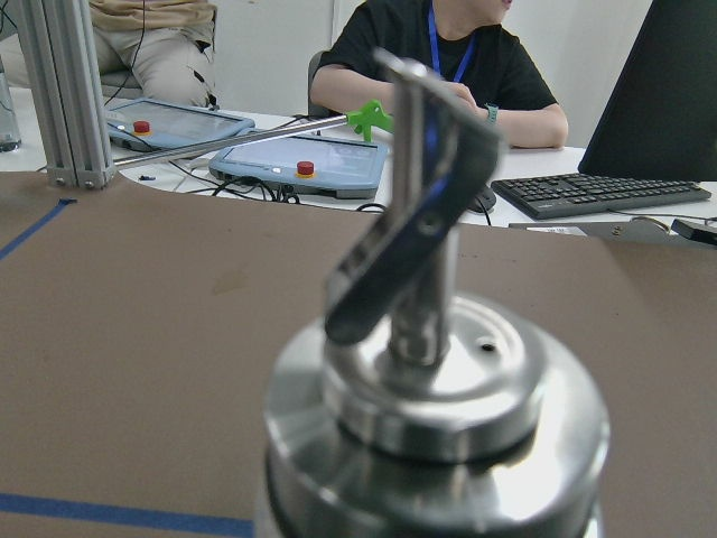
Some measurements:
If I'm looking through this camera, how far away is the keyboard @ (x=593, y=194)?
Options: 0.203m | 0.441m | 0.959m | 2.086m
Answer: 0.959m
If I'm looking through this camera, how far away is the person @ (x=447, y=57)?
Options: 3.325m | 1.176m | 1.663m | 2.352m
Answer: 1.176m
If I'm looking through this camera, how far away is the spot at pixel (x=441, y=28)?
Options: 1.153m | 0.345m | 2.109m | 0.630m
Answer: 1.153m
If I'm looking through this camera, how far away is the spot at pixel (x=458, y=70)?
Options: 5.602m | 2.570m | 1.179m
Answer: 1.179m
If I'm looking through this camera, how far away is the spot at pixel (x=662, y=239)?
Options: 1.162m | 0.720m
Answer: 0.720m
